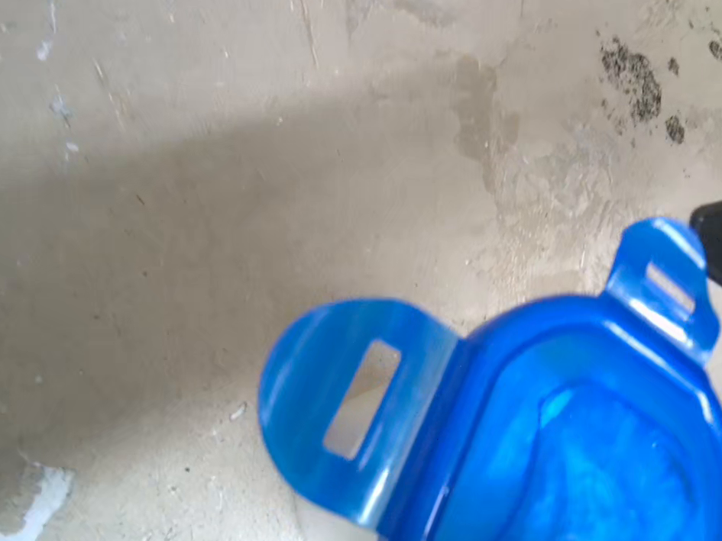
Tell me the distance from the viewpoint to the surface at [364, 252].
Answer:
0.251 metres
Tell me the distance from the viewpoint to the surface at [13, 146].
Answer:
0.227 metres
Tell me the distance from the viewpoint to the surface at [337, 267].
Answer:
0.245 metres
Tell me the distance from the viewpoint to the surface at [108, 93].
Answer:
0.241 metres
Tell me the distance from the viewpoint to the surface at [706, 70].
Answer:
0.364 metres
